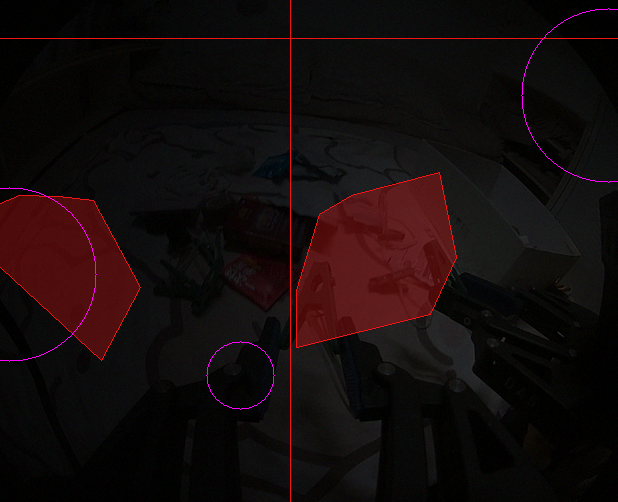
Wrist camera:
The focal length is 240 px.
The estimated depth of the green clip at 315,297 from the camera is 12 cm.
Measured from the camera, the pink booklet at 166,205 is 26 cm away.
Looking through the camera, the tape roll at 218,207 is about 25 cm away.
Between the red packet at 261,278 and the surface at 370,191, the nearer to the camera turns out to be the red packet at 261,278.
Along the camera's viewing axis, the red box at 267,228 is 25 cm out.
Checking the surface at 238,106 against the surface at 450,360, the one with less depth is the surface at 450,360.
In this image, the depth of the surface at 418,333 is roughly 22 cm.
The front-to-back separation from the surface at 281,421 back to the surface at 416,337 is 7 cm.
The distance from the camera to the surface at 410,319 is 23 cm.
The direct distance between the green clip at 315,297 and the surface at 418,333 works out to 16 cm.
